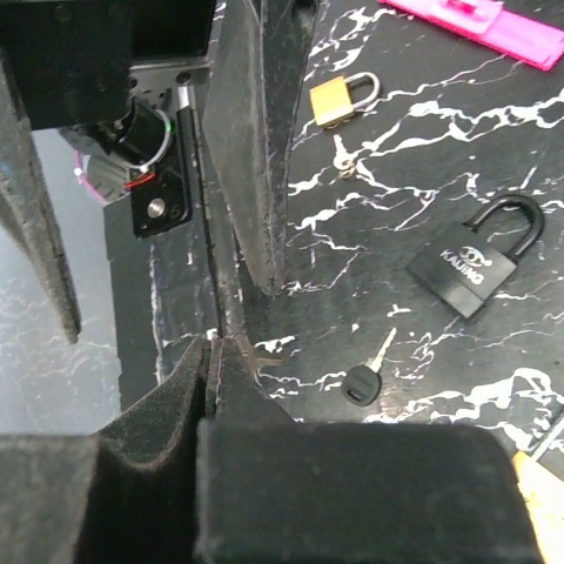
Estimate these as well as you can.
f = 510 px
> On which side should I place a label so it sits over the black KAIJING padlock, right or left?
right
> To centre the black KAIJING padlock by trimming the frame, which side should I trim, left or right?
left
